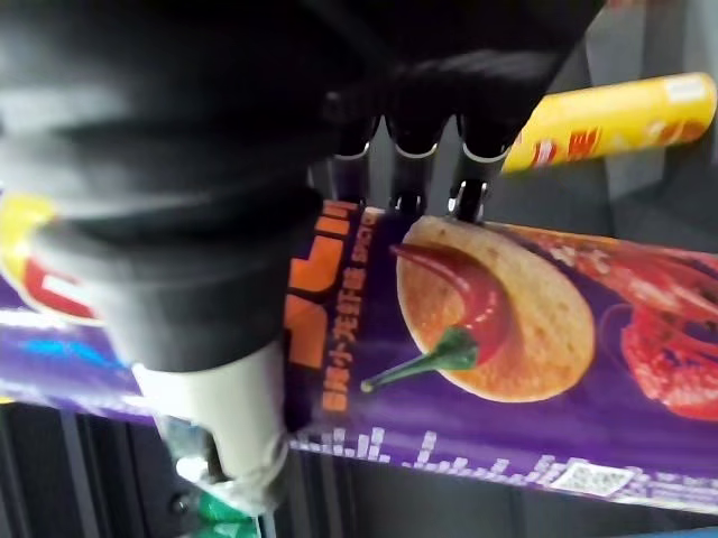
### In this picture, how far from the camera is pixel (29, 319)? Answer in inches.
3.5in

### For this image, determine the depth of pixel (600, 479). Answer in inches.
3.5in

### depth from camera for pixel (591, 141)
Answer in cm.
32.7cm

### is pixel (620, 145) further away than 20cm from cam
yes

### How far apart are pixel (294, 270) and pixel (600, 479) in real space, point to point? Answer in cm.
9.8cm

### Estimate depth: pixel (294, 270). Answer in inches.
3.7in

